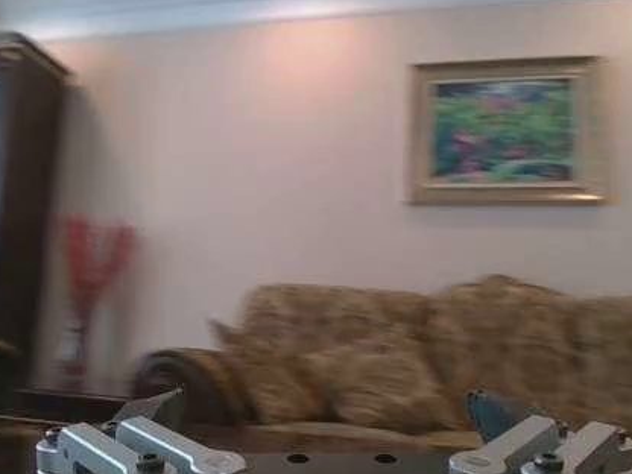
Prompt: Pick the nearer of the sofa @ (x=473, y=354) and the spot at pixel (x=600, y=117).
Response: Should be the sofa @ (x=473, y=354).

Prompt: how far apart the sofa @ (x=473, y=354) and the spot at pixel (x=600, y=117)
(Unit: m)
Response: Around 1.13 m.

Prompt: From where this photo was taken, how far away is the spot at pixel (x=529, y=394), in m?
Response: It's roughly 1.97 m from the lens.

